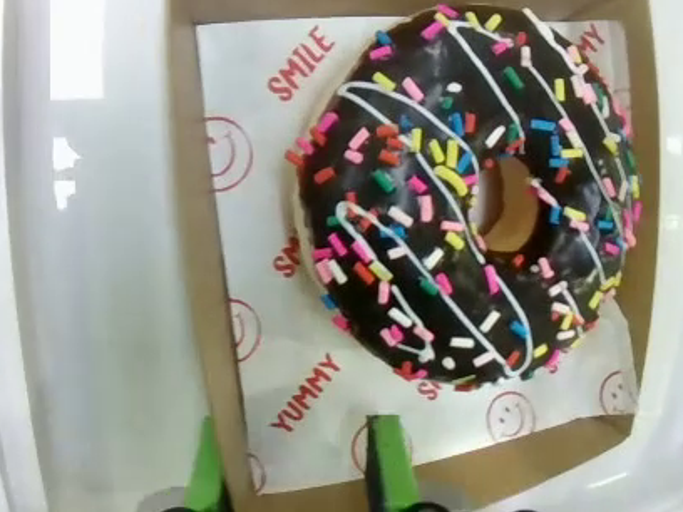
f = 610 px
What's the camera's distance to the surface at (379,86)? Roughly 136 millimeters.
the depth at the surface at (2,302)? Roughly 128 millimeters.
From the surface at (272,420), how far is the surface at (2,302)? Roughly 81 millimeters.
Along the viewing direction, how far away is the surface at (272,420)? Roughly 169 millimeters.
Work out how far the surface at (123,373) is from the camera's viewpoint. Roughly 161 millimeters.
